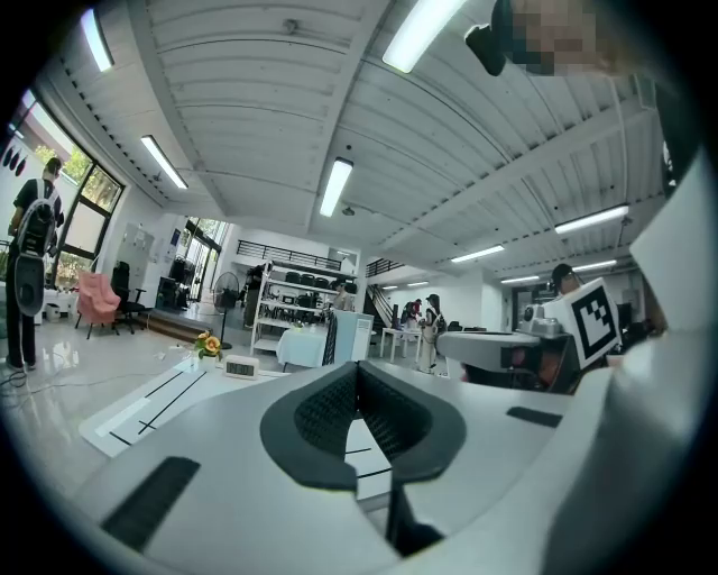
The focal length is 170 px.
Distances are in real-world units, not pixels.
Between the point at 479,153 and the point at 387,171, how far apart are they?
1135 mm

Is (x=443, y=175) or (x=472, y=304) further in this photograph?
(x=472, y=304)

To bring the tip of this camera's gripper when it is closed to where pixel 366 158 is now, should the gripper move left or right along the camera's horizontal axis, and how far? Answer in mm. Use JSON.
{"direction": "right", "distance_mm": 120}

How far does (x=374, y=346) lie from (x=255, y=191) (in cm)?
442.7

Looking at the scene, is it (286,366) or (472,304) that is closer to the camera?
(286,366)

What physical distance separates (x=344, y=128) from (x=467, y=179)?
1.629 meters

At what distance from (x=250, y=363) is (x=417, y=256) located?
486.4 centimetres

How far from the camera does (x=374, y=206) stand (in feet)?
9.061

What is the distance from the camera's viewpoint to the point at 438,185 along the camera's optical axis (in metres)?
2.030

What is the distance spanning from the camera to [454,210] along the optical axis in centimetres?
220.6

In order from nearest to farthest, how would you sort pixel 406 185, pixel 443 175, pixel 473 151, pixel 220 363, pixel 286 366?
pixel 220 363
pixel 473 151
pixel 443 175
pixel 406 185
pixel 286 366

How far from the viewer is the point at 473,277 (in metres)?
4.584

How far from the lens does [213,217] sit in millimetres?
3108

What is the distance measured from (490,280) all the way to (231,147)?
6844 mm

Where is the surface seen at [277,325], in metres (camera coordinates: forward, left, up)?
(2.929, 1.453, -0.819)

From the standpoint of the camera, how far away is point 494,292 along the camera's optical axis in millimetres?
4527

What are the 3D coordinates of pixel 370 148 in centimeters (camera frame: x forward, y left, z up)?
(164.7, -17.1, 152.1)

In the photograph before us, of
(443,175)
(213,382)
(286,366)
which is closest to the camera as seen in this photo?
(213,382)

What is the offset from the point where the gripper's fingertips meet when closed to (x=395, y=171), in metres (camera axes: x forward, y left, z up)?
(1.827, -0.505, 1.478)

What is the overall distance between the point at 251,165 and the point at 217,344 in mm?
2595

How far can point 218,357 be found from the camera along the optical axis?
0.514 m

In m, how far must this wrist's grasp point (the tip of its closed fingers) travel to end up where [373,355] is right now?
4.342

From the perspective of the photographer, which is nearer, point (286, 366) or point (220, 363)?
point (220, 363)

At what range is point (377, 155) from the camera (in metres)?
1.731

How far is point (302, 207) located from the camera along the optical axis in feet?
9.908

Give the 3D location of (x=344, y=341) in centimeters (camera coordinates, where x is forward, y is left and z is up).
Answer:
(51.3, 3.4, -19.2)

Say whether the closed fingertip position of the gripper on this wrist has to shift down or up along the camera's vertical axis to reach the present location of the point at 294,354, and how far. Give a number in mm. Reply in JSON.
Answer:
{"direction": "down", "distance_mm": 1015}
